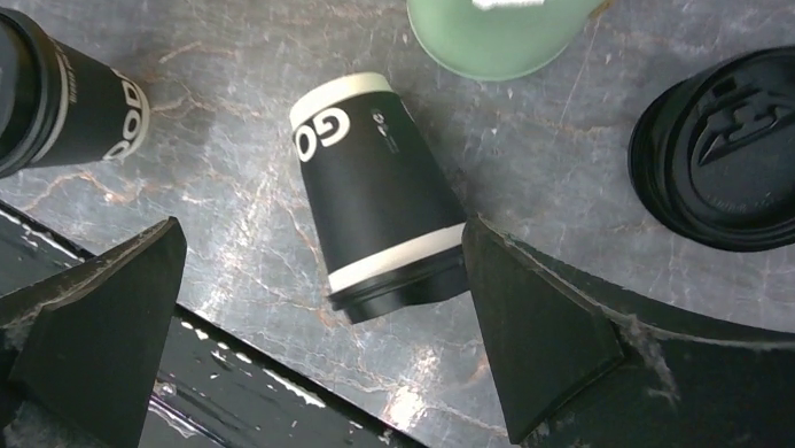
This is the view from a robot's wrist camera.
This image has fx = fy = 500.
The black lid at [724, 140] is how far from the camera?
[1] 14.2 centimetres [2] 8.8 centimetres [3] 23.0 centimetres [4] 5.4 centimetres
[3]
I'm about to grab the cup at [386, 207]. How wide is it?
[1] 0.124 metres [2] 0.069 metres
[2]
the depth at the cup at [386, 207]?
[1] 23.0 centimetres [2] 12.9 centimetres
[1]
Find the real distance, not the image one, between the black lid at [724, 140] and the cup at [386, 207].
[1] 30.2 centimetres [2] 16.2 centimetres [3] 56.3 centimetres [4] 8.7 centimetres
[2]
